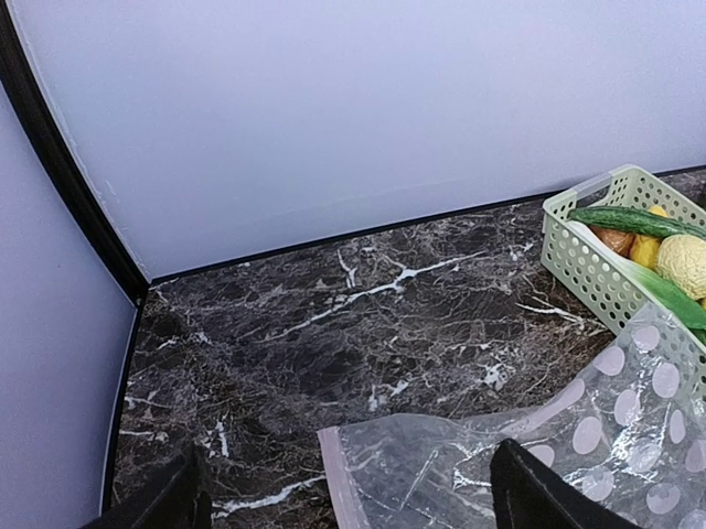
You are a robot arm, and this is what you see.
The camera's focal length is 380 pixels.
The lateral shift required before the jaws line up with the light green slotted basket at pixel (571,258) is 9.5 inches to the right.
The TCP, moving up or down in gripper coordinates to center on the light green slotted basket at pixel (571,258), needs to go 2.0 inches down.
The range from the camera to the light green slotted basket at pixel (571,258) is 14.0 inches.
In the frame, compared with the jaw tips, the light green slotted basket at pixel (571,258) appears higher.
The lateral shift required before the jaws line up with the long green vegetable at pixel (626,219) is 12.2 inches to the right.
